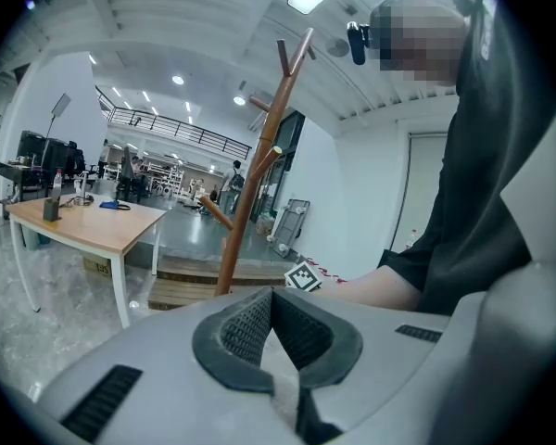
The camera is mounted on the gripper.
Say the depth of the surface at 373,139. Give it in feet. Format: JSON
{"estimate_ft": 5.2}
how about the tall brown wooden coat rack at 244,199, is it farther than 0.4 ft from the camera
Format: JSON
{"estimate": true}
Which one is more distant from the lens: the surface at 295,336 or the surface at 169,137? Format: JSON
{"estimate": "surface at 169,137"}
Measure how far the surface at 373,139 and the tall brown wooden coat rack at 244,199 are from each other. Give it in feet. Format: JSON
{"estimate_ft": 7.3}
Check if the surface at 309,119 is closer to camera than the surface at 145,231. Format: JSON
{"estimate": false}
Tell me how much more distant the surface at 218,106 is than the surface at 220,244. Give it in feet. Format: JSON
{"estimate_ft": 6.2}
